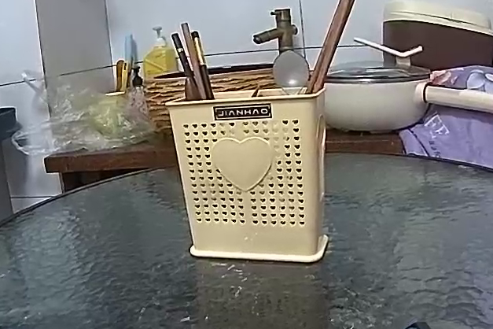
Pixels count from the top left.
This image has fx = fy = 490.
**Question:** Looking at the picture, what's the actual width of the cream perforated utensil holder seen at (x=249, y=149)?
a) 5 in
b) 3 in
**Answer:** a) 5 in

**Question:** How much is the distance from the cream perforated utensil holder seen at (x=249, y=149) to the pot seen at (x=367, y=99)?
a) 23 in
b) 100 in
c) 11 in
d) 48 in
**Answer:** a) 23 in

